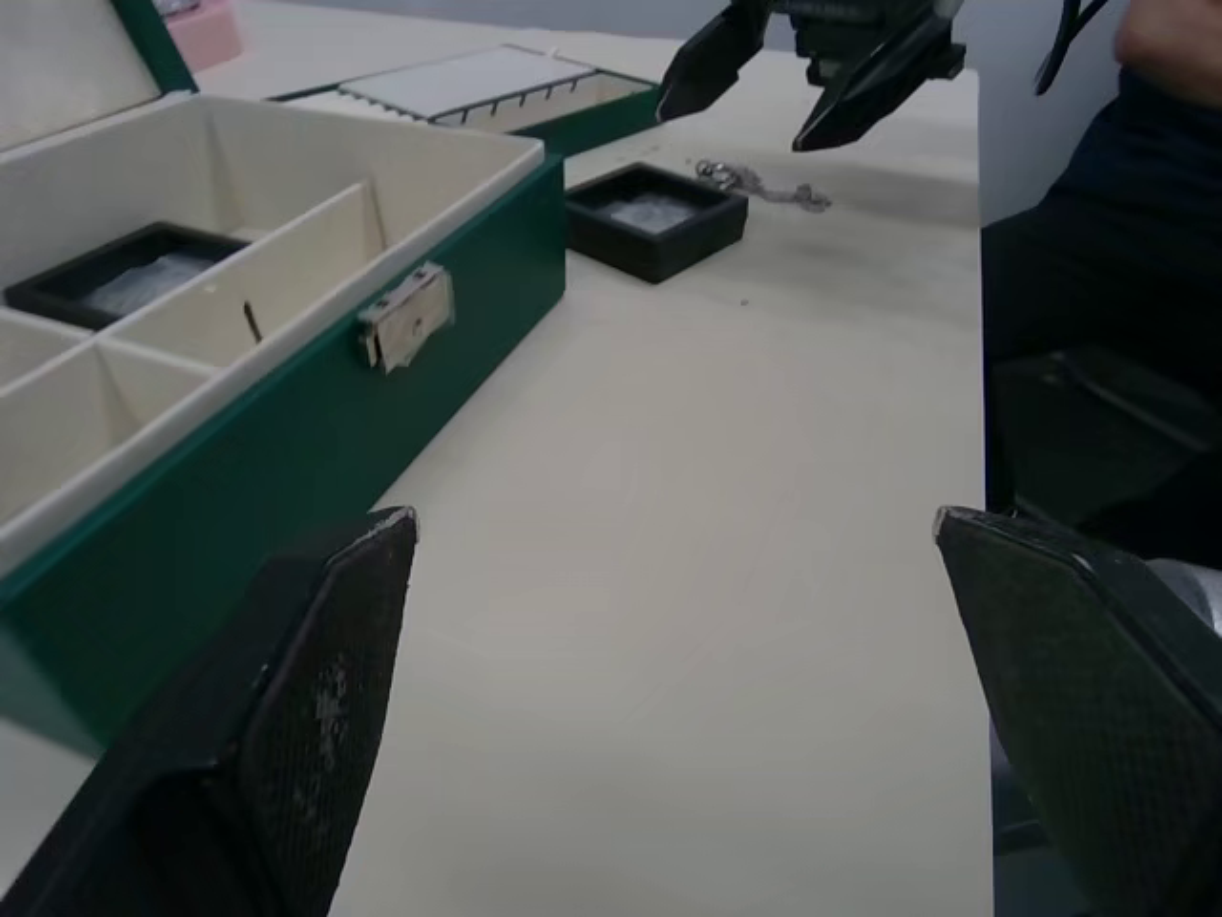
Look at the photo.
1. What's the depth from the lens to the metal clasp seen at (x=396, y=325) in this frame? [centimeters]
Approximately 19.4 cm.
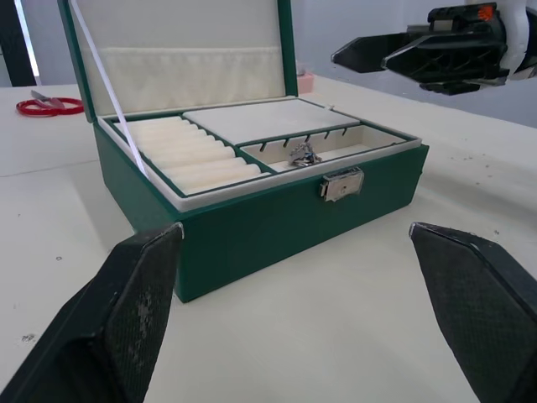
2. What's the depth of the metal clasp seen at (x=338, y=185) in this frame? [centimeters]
Approximately 21.5 cm.
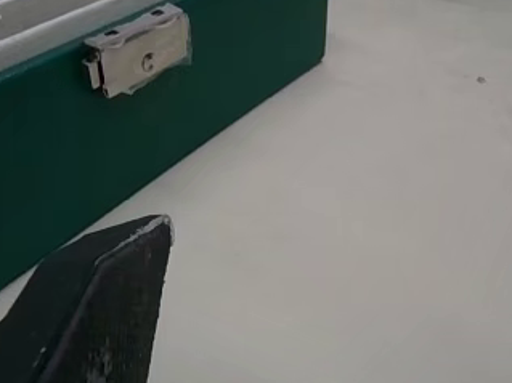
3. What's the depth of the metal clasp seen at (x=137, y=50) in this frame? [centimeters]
Approximately 17.8 cm.
